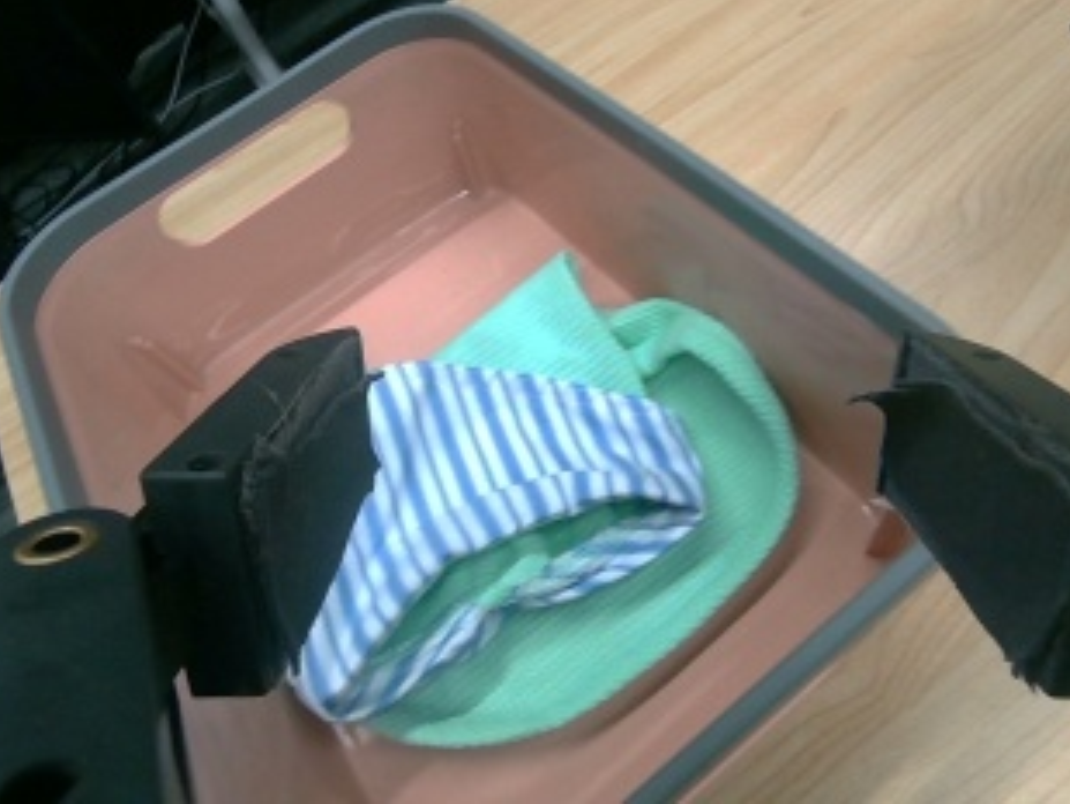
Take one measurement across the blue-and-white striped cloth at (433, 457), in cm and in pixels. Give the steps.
True size ≈ 8.9 cm
Endpoints: (385, 369), (517, 609)
Apparent size = √((517 - 385)² + (609 - 369)²) = 274 px
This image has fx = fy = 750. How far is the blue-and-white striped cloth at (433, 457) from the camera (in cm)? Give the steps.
Distance from the camera = focal length · true size / apparent size = 750 · 8.9 / 274 = 24.4 cm
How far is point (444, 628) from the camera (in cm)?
21.4
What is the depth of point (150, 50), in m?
1.755
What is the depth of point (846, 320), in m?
0.189
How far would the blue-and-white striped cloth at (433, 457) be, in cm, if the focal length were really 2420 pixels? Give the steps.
Distance from the camera = focal length · true size / apparent size = 2420 · 8.9 / 274 = 78.6 cm
